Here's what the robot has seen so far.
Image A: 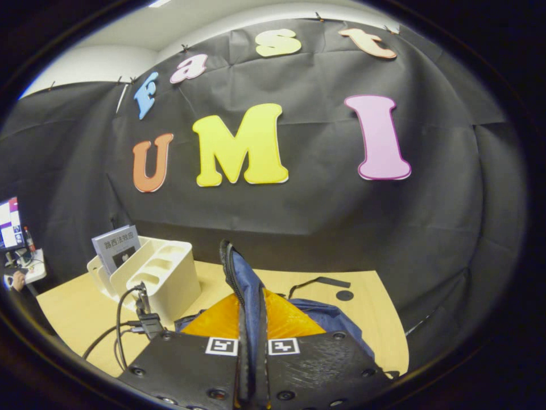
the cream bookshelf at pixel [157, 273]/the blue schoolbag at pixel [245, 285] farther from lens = cream bookshelf
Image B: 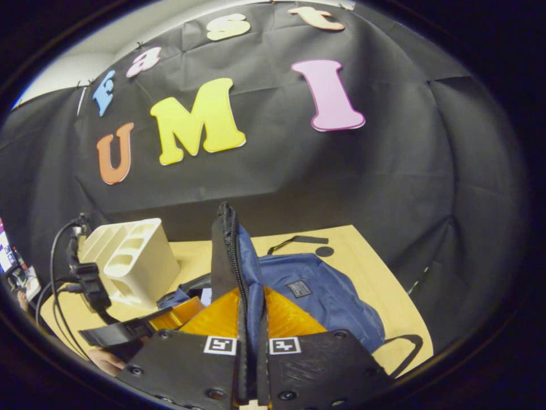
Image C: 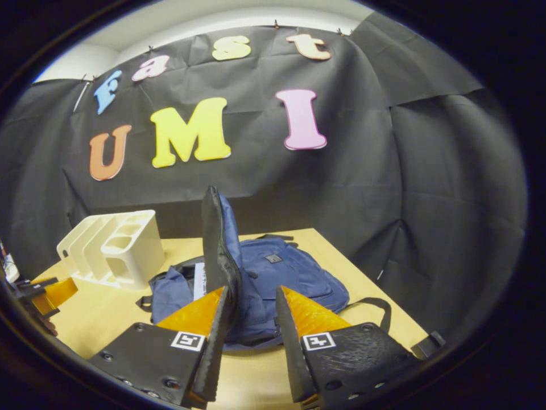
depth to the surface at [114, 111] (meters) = 0.60
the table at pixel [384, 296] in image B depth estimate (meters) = 0.30
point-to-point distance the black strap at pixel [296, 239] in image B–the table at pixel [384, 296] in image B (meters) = 0.37
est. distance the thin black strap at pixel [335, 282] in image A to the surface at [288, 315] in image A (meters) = 0.54
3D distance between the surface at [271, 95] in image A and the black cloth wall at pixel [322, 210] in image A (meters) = 0.47
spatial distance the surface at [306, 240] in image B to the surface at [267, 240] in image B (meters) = 0.14
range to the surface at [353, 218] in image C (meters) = 0.74
